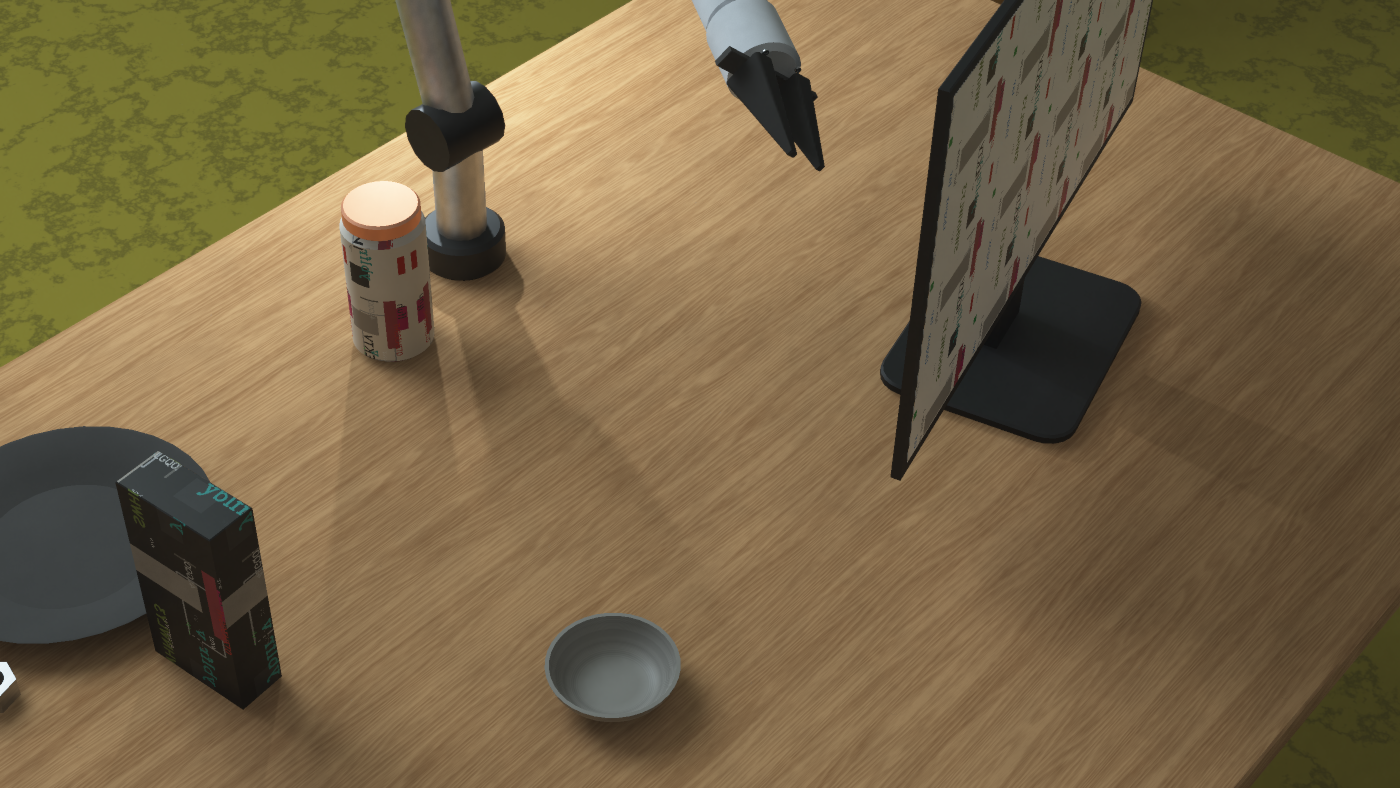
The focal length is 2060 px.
What's the depth to the jar at x=387, y=271? Tell me briefly.

Roughly 1.6 meters from the viewpoint.

What's the depth to the point at x=1, y=538? Tell me briefly.

Roughly 1.6 meters from the viewpoint.

What's the depth to the point at x=212, y=587? Tell me briefly.

Roughly 1.4 meters from the viewpoint.

What's the depth to the bowl at x=612, y=666? Tell me briefly.

Roughly 1.5 meters from the viewpoint.

What's the depth to the monitor at x=1000, y=219? Tell me briefly.

Roughly 1.5 meters from the viewpoint.

What's the depth to the plate at x=70, y=532? Tell me briefly.

Roughly 1.6 meters from the viewpoint.

